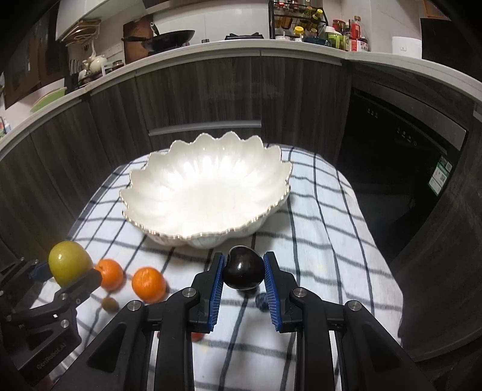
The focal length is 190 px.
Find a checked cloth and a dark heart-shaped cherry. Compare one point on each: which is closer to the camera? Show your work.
Checked cloth: at (320, 239), depth ≈ 25.1 cm
Dark heart-shaped cherry: at (243, 272), depth ≈ 10.4 cm
Comparison: 10.4 < 25.1
Answer: dark heart-shaped cherry
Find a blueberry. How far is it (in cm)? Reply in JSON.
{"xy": [261, 299], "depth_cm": 18.7}
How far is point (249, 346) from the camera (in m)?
0.158
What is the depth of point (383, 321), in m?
0.144
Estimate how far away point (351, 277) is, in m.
0.200
